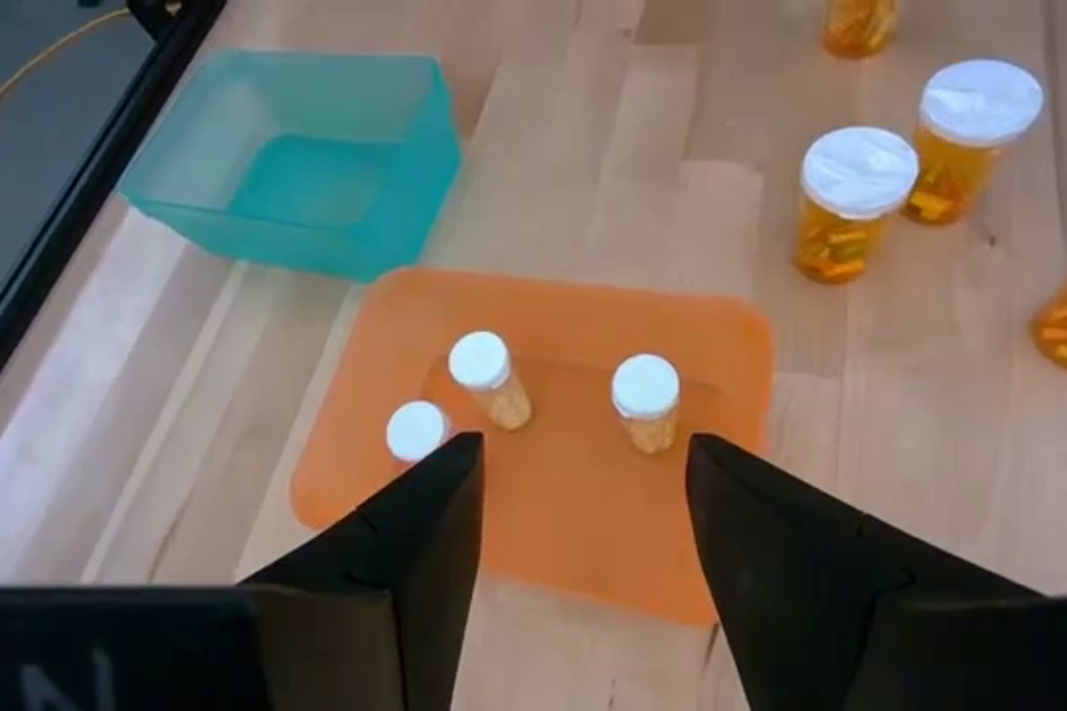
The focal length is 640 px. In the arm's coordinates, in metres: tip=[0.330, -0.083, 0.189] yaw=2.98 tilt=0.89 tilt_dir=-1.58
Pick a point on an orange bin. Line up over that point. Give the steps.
Orange bin: at (587, 522)
Going straight down, the gripper lands at: (632, 631)
Offset right in the picture ≈ -0.017 m
Offset up in the picture ≈ 0.049 m
Picture right, in the arm's axes = (cos(yaw), sin(yaw)) = (cos(2.98), sin(2.98)) = (-0.987, 0.161)
Picture up, in the arm's axes = (-sin(yaw), cos(yaw)) = (-0.161, -0.987)
Move = offset right · picture right + offset up · picture up = -0.017 · (-0.987, 0.161) + 0.049 · (-0.161, -0.987) = (0.009, -0.051) m
Goal = tip + move = (0.330, -0.083) + (0.009, -0.051) = (0.339, -0.134) m
Distance to move = √(0.009² + (-0.051)²) = 0.052 m
Lined up before the move (within 0.02 m)? 0.052 ≥ 0.02, so no
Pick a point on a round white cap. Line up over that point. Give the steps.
Round white cap: at (645, 382)
Going straight down, the gripper lands at: (632, 631)
Offset right in the picture ≈ 0.015 m
Offset up in the picture ≈ 0.084 m
Picture right, in the arm's axes = (cos(yaw), sin(yaw)) = (cos(2.98), sin(2.98)) = (-0.987, 0.161)
Picture up, in the arm's axes = (-sin(yaw), cos(yaw)) = (-0.161, -0.987)
Move = offset right · picture right + offset up · picture up = 0.015 · (-0.987, 0.161) + 0.084 · (-0.161, -0.987) = (-0.028, -0.080) m
Goal = tip + move = (0.330, -0.083) + (-0.028, -0.080) = (0.302, -0.163) m
Distance to move = √((-0.028)² + (-0.080)²) = 0.085 m
Lined up before the move (within 0.02 m)? 0.085 ≥ 0.02, so no
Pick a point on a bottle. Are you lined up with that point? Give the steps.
Bottle: at (860, 168)
Going straight down, the gripper lands at: (632, 631)
Offset right in the picture ≈ 0.117 m
Offset up in the picture ≈ 0.174 m
Picture right, in the arm's axes = (cos(yaw), sin(yaw)) = (cos(2.98), sin(2.98)) = (-0.987, 0.161)
Picture up, in the arm's axes = (-sin(yaw), cos(yaw)) = (-0.161, -0.987)
Move = offset right · picture right + offset up · picture up = 0.117 · (-0.987, 0.161) + 0.174 · (-0.161, -0.987) = (-0.143, -0.153) m
Goal = tip + move = (0.330, -0.083) + (-0.143, -0.153) = (0.187, -0.236) m
Distance to move = √((-0.143)² + (-0.153)²) = 0.209 m
Lined up (within 0.02 m)? 0.209 ≥ 0.02, so no
